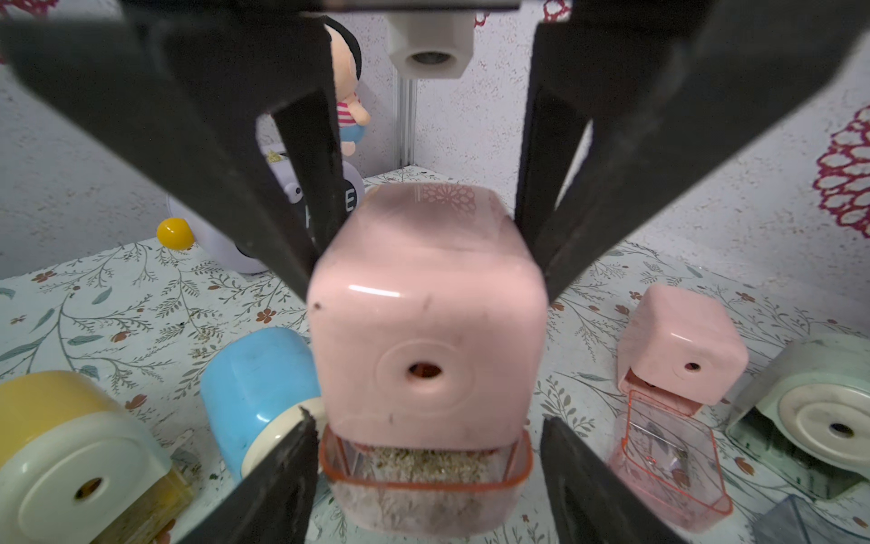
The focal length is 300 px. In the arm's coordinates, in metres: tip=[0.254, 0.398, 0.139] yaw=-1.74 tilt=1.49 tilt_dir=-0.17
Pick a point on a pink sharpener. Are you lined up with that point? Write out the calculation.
Pink sharpener: at (427, 348)
Spot straight below the gripper: (433, 440)
Gap right in the image ≈ -0.001 m
Gap up in the image ≈ -0.010 m (measured in the arm's xy plane; from this camera angle, the point appears above the landing spot)
Image right, in the arm's axes = (cos(yaw), sin(yaw)) = (cos(-1.74), sin(-1.74)) = (-0.168, -0.986)
Image up, in the arm's axes = (-sin(yaw), cos(yaw)) = (0.986, -0.168)
Move = gap right * image right + gap up * image up = -0.001 * (-0.168, -0.986) + (-0.010) * (0.986, -0.168) = (-0.010, 0.003) m
Target = tip + move = (0.254, 0.398) + (-0.010, 0.003) = (0.244, 0.401) m
Distance to move = sqrt((-0.010)^2 + 0.003^2) = 0.010 m
Lined up (within 0.02 m)? 0.010 < 0.02, so yes
